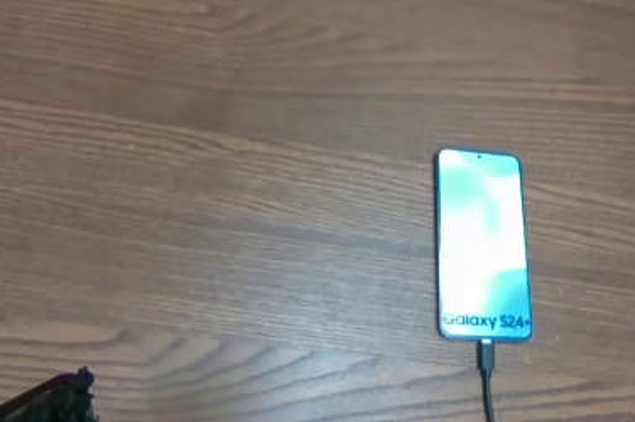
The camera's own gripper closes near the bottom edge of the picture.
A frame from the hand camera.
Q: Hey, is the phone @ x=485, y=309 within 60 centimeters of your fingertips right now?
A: yes
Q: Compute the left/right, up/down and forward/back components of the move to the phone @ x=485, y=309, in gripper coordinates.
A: 10.1 centimeters right / 18.6 centimeters down / 28.3 centimeters forward
